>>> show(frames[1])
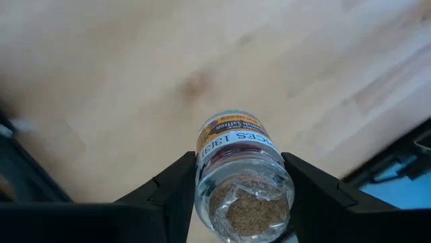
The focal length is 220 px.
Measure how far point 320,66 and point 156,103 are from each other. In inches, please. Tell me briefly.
Straight-line distance, point 320,66 to point 156,103: 8.3 in.
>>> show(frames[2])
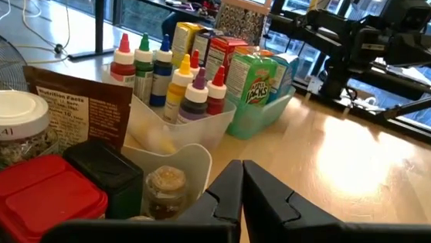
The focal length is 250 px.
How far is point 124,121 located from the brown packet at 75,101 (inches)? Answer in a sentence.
A straight line from point 124,121 to the brown packet at 75,101 would be 1.6 in long.
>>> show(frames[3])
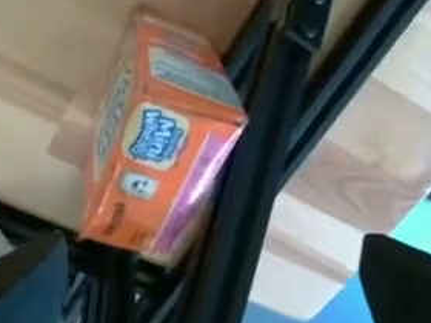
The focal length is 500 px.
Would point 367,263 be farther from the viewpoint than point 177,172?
No
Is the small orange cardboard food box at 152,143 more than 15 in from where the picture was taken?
No
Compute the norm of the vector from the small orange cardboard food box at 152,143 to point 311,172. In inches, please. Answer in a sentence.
The vector from the small orange cardboard food box at 152,143 to point 311,172 has a length of 7.4 in.
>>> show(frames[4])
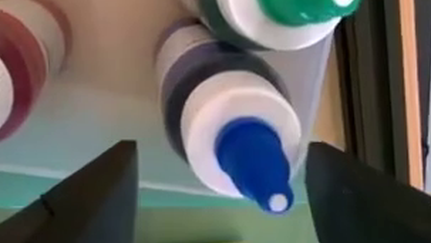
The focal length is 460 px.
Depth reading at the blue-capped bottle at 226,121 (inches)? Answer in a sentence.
The blue-capped bottle at 226,121 is at a depth of 4.0 in.
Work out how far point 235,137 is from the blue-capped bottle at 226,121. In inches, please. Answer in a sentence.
A straight line from point 235,137 to the blue-capped bottle at 226,121 would be 0.2 in long.
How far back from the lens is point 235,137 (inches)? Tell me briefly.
Point 235,137 is at a depth of 3.9 in.
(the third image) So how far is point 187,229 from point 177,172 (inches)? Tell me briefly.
The straight-line distance between point 187,229 and point 177,172 is 1.2 in.
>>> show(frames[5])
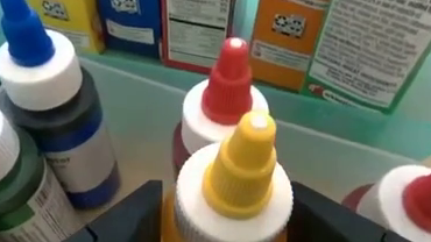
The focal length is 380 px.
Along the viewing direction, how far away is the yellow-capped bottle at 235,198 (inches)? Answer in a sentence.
From the lens, the yellow-capped bottle at 235,198 is about 3.1 in away.
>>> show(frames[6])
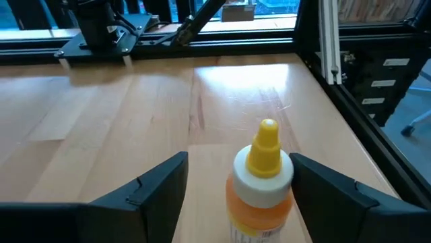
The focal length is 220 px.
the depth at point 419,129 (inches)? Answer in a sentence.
The estimated depth of point 419,129 from the camera is 54.9 in.
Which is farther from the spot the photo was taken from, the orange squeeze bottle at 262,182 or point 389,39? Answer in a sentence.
Out of the orange squeeze bottle at 262,182 and point 389,39, the one further from the camera is point 389,39.
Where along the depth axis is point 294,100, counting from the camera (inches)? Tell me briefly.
From the lens, point 294,100 is about 11.6 in away.
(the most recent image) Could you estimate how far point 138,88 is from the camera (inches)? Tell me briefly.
The photo places point 138,88 at a depth of 12.7 in.
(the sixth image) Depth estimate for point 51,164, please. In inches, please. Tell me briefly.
The photo places point 51,164 at a depth of 8.7 in.
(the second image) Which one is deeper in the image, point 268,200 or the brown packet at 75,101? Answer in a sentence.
Of the brown packet at 75,101 and point 268,200, the one sitting further away is the brown packet at 75,101.
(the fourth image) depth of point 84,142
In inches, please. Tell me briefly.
In camera coordinates, point 84,142 has a depth of 7.9 in.
